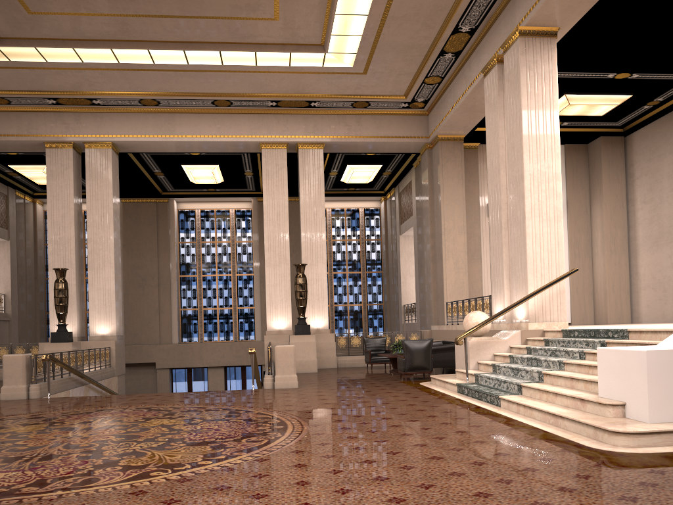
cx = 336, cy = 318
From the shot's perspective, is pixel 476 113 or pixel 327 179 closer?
pixel 476 113

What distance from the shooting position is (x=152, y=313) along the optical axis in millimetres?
22340

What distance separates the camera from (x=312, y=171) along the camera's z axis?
1636 centimetres

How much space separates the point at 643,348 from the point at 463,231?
10.9m

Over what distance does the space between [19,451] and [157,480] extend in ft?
7.18

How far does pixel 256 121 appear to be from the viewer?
16056 mm

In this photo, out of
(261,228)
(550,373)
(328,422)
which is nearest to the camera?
(328,422)

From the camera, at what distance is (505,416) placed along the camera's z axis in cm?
683

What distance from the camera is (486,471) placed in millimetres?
4325

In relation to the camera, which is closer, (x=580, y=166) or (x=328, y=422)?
(x=328, y=422)

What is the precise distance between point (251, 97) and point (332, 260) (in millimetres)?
9411

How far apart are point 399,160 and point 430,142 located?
2384 mm

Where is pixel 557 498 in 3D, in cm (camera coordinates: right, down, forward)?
(137, 112, 360)

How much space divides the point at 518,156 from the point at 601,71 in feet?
12.1

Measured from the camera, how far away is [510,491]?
3.78 metres

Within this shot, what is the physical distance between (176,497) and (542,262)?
8.26 metres

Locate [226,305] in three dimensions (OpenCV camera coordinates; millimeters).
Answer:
(-4429, -546, 23295)

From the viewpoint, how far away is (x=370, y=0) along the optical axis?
1103 centimetres

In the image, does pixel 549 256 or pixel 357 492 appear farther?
pixel 549 256

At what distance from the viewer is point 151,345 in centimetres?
2199

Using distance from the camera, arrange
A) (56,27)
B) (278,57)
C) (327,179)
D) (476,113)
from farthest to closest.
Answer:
(327,179) → (476,113) → (278,57) → (56,27)

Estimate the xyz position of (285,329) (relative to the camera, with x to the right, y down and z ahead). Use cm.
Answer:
(-143, 28, 1620)

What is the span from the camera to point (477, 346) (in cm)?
1010
